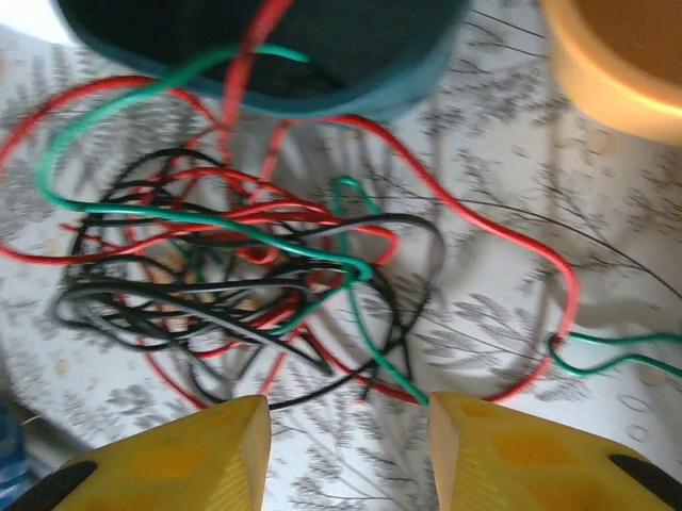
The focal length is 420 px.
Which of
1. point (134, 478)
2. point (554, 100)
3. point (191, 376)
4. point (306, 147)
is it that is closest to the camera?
point (134, 478)

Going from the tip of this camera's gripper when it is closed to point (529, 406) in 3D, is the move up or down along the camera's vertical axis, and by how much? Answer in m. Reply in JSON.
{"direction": "down", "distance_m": 0.025}

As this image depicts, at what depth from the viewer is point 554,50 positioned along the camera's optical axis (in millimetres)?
157

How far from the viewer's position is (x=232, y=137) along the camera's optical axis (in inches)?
8.12

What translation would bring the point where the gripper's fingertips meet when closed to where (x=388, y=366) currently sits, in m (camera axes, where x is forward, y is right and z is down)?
(0.076, 0.017, 0.010)

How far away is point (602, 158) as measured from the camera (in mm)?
156

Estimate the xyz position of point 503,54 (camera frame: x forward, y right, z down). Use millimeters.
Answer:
(166, 64, -81)

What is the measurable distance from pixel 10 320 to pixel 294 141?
0.222 metres

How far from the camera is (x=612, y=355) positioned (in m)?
0.157

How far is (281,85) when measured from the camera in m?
0.194

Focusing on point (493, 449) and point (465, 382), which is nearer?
point (493, 449)

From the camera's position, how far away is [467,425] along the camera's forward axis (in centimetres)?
7.3

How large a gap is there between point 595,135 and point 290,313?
0.472ft

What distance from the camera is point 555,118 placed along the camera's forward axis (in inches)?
6.33

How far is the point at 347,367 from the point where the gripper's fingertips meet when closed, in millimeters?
98

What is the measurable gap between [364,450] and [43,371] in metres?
0.207

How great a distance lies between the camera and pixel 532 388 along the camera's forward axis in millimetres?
166

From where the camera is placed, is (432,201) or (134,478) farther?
(432,201)

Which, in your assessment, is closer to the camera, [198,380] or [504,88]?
[504,88]

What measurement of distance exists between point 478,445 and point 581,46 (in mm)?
101

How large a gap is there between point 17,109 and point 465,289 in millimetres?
284

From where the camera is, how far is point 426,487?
18.1cm

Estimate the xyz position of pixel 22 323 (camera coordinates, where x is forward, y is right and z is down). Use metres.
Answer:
(0.258, -0.202, 0.043)

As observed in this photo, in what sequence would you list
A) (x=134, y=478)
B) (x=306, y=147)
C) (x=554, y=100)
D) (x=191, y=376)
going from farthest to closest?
(x=191, y=376) → (x=306, y=147) → (x=554, y=100) → (x=134, y=478)

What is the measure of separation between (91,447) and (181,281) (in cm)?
13.0

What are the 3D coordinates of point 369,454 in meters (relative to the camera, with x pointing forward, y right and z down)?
(0.189, 0.011, 0.091)

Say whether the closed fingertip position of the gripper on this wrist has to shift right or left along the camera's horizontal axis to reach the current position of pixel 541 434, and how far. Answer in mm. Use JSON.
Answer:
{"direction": "right", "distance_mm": 33}
